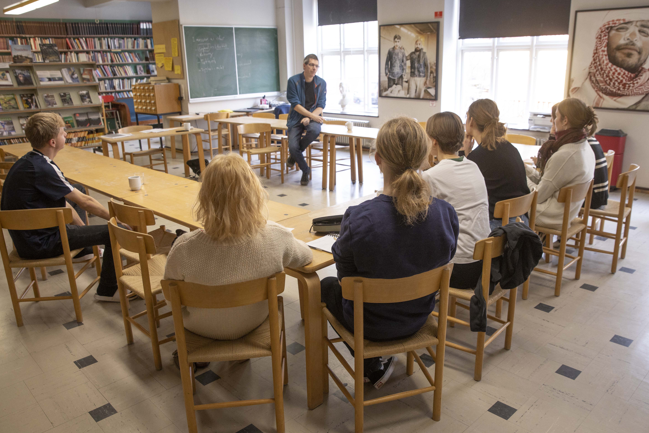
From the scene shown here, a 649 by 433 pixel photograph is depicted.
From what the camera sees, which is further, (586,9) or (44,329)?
(586,9)

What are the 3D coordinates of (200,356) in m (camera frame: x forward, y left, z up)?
(1.94, 0.49, -0.55)

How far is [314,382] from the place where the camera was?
7.20 feet

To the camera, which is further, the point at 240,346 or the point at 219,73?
the point at 219,73

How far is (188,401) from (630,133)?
18.7 ft

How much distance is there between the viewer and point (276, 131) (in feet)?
26.1

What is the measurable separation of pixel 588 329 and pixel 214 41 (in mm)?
7475

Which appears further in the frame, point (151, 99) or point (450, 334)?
point (151, 99)

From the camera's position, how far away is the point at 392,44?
302 inches

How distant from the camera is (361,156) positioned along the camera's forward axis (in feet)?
20.1

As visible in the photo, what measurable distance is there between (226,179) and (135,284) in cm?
107

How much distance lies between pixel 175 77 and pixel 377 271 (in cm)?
758

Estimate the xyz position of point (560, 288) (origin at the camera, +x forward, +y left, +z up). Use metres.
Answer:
(3.29, -1.60, -0.49)

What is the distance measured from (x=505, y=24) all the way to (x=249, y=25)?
4520mm

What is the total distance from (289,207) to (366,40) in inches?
256

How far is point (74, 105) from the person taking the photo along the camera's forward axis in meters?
7.88

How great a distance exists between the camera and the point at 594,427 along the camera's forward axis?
204 cm

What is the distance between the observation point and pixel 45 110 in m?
7.84

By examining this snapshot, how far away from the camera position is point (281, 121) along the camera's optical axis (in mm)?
6832

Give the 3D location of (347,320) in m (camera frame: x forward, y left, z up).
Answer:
(2.04, -0.10, -0.43)

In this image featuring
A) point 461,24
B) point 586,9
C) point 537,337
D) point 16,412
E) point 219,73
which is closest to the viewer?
point 16,412

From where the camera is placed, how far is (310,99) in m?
6.35

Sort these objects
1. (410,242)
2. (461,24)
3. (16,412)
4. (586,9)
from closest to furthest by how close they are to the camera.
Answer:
1. (410,242)
2. (16,412)
3. (586,9)
4. (461,24)
